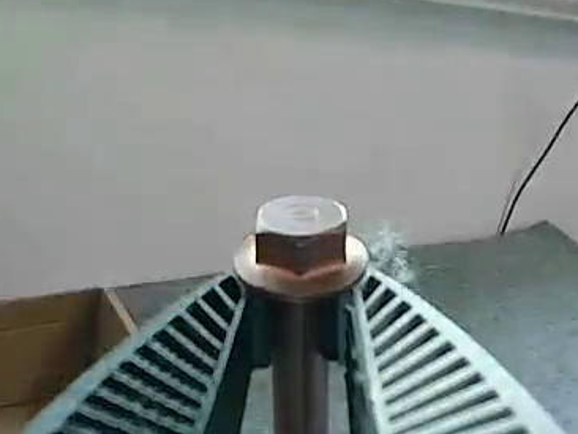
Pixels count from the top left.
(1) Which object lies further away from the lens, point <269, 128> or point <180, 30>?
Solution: point <269, 128>
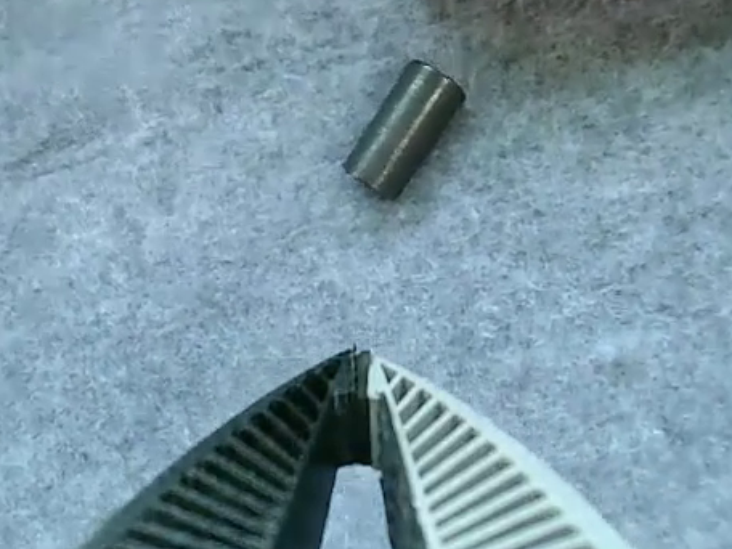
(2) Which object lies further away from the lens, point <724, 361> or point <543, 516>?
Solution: point <724, 361>
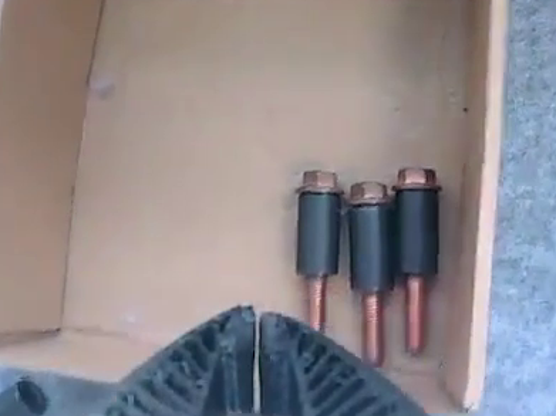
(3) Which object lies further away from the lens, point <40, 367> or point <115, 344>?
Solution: point <115, 344>
